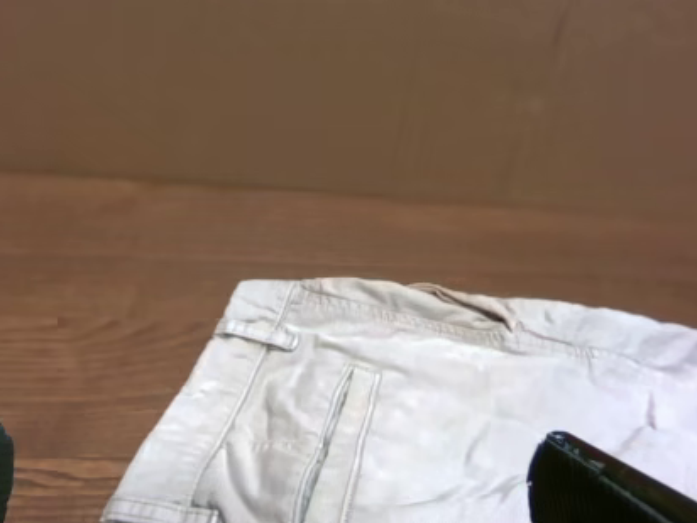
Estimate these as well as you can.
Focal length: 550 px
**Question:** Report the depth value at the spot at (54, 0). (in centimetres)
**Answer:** approximately 47.9 centimetres

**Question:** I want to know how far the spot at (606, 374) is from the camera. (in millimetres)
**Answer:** approximately 379 millimetres

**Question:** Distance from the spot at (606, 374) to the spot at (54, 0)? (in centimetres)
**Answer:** approximately 55.1 centimetres

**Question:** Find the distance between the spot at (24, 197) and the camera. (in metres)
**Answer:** approximately 0.505 metres

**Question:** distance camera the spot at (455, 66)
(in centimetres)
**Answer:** approximately 59.6 centimetres

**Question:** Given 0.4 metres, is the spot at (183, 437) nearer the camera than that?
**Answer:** yes

